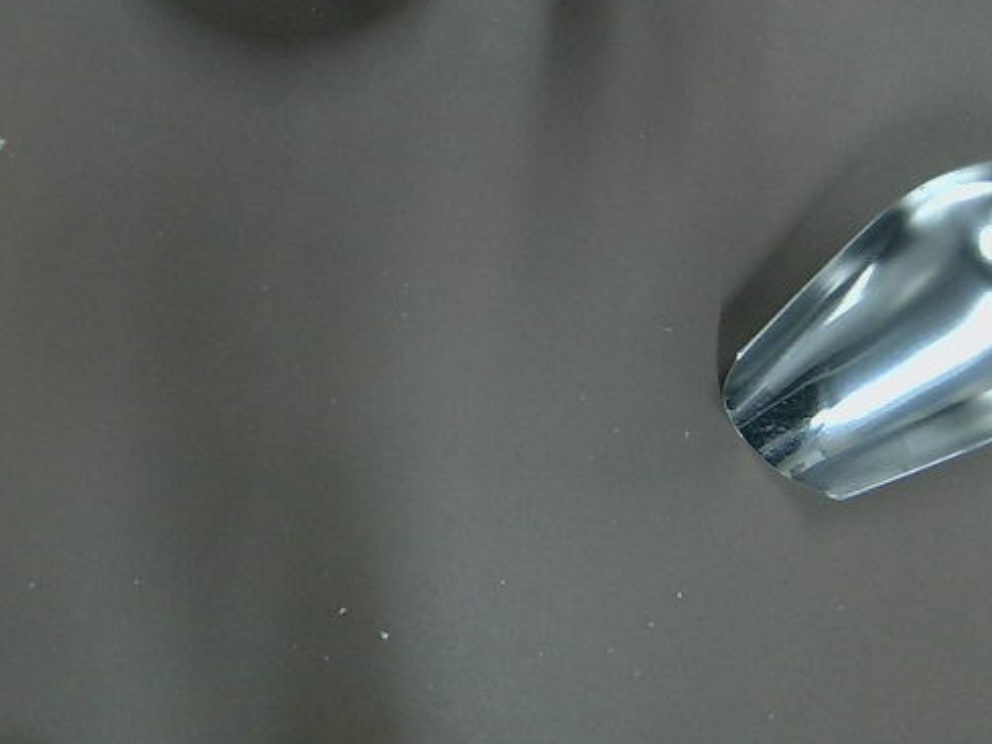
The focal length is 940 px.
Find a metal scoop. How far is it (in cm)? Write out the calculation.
Location: (940, 337)
Opposite edges: (874, 222), (972, 449)
Span in the image = √((972 - 874)² + (449 - 222)²) = 247 px
True span ≈ 9.3 cm
Distance from the camera = focal length · true span / span in the image = 940 · 9.3 / 247 = 35.4 cm
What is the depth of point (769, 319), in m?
0.37
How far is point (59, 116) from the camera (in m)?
0.37
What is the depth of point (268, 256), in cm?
36.9
